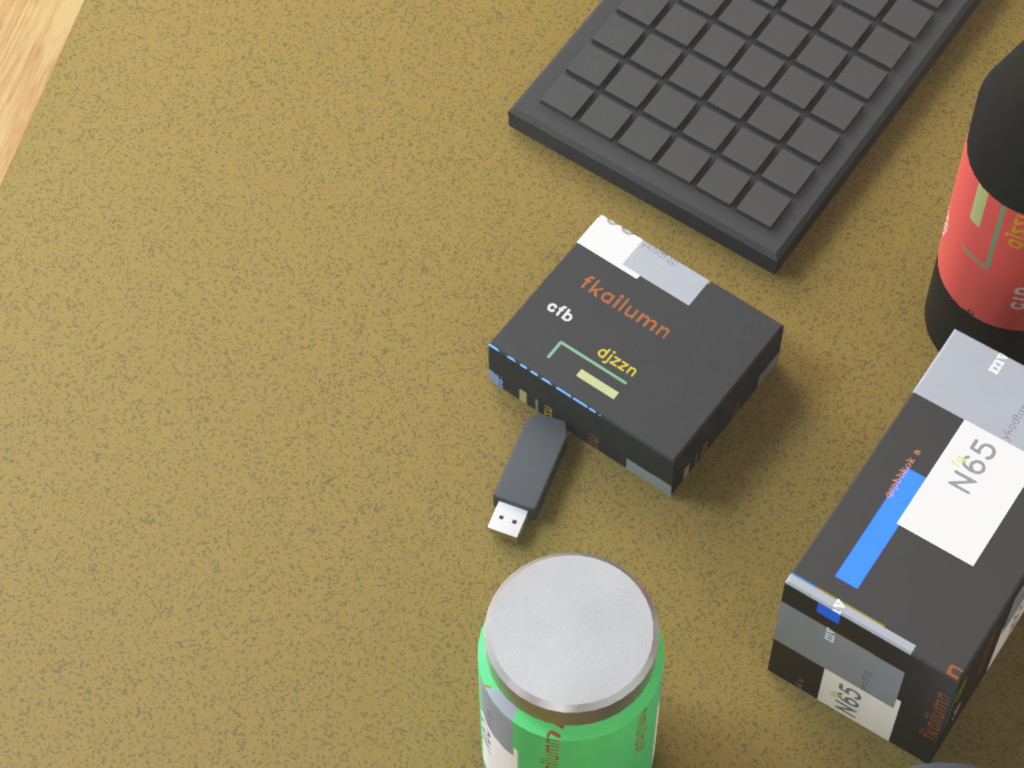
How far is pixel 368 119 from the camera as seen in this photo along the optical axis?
1.073 metres

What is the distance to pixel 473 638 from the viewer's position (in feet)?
3.135

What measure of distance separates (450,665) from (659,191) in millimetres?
218

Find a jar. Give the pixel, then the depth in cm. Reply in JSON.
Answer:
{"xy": [570, 667], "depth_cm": 83.3}

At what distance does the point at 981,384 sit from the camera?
920 millimetres

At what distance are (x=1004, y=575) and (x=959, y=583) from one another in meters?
0.016

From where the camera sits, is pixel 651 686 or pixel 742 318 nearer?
pixel 651 686

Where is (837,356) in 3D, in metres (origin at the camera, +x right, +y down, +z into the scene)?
(0.128, -0.011, 1.015)

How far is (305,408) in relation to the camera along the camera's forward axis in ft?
3.296

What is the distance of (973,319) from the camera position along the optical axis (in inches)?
38.52

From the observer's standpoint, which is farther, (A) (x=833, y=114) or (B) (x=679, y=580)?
(A) (x=833, y=114)

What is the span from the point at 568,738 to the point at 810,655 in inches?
4.58

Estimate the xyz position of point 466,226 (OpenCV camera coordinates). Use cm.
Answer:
(-1.9, -6.4, 104.6)

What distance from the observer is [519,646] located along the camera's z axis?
837mm

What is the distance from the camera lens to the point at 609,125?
1050 millimetres

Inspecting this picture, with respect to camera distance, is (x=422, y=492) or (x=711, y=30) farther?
(x=711, y=30)

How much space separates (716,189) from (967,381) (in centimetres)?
15.9

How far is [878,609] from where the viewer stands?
0.876m
